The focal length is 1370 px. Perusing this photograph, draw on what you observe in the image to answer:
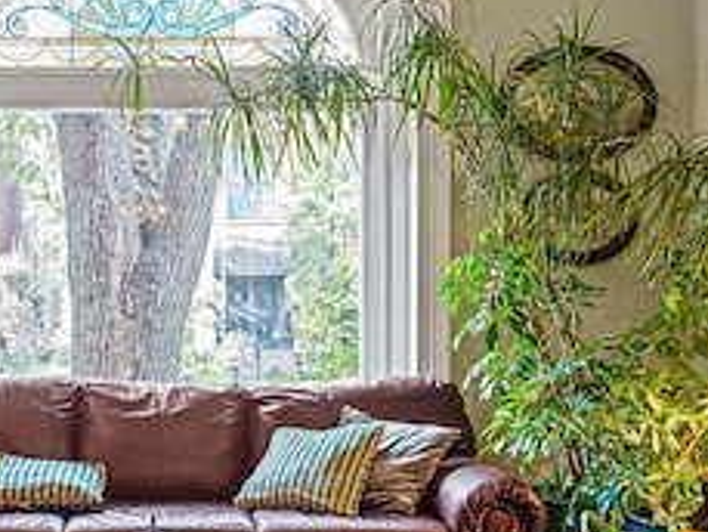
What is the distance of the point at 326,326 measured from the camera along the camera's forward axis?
5.46m

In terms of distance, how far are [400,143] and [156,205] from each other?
981 mm

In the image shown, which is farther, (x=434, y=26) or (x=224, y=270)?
(x=224, y=270)

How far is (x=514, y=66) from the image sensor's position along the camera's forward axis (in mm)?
5171

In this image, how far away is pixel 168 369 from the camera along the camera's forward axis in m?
5.38

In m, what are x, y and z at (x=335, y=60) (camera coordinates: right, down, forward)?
(-0.08, -0.81, 5.46)

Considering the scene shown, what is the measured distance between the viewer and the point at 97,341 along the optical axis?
533 centimetres

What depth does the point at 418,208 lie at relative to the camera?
5.19m

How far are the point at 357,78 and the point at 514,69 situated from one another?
0.69 m

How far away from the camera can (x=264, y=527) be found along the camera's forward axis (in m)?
4.19

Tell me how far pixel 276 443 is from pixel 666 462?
1.27 meters

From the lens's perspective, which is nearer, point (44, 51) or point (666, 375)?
point (666, 375)

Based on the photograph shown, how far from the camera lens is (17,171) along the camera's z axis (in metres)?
5.33

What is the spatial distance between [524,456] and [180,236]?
1.73 m

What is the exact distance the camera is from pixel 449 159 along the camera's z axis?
5.15 meters

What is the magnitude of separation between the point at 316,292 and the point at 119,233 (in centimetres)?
81

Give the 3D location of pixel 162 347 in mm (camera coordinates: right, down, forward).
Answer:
(-757, 324, 5378)

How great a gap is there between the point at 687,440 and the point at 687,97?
1667 mm

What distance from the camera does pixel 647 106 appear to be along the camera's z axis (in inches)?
209

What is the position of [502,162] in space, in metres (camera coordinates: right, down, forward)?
(0.48, -0.34, 4.70)
